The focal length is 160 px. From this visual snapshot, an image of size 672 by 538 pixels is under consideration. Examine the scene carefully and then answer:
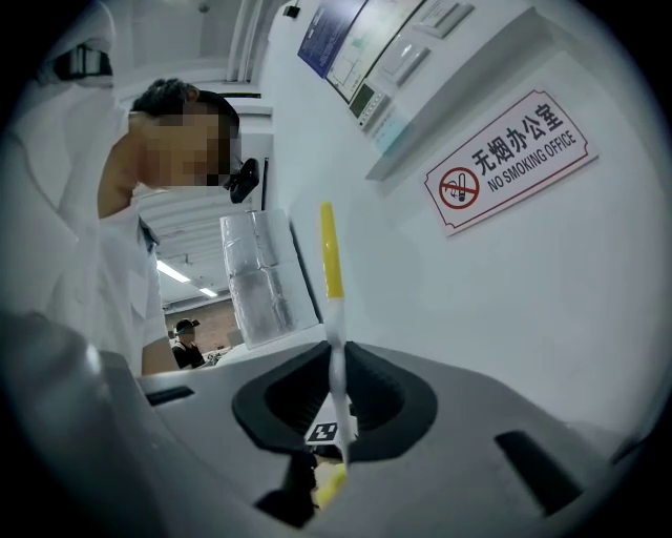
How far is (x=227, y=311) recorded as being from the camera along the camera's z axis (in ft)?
16.162

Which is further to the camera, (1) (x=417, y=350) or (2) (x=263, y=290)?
(2) (x=263, y=290)

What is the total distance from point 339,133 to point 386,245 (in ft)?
1.190

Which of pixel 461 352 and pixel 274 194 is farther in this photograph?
pixel 274 194

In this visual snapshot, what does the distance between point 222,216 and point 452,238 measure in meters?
2.574

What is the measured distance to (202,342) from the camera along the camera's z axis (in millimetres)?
4238

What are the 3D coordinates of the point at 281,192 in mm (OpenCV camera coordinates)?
(-382, -478, 981)

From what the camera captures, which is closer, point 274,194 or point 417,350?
point 417,350

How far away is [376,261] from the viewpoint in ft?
1.273

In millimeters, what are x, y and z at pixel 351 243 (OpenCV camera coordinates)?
(37, -61, 461)

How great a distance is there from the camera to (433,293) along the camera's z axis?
10.67 inches

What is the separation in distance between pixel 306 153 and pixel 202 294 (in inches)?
230.30

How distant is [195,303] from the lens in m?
4.288

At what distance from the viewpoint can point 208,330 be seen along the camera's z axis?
446.0 centimetres

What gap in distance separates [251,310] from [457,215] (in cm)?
78.0

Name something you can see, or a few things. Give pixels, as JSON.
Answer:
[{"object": "brush", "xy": [330, 253]}]

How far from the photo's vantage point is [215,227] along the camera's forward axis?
2.039 m

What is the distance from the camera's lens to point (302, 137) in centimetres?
59.1
